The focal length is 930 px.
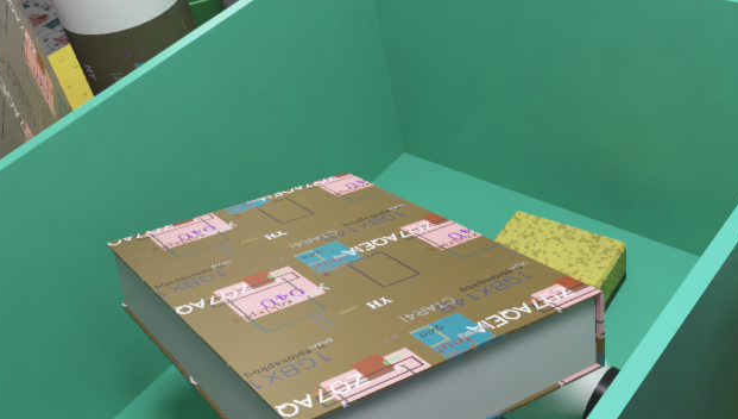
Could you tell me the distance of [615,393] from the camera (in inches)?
10.65

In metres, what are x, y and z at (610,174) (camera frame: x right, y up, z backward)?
(0.141, 0.021, -0.537)

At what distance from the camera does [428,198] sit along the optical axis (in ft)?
2.015

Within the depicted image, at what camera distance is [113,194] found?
47.4 centimetres

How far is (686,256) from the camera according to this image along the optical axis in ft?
1.745

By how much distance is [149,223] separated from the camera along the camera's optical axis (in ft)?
1.632

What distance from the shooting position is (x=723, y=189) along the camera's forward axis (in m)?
0.489

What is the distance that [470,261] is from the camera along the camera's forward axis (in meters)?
0.352

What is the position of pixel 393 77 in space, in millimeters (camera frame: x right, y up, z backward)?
(17, 87, -614)

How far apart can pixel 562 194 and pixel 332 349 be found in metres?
0.308

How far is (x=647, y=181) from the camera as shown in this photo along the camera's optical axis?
1.710 ft

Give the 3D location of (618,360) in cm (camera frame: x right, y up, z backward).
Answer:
(13.2, -8.0, -48.6)

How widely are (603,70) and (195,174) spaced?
0.227 meters

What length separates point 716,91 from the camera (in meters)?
0.454
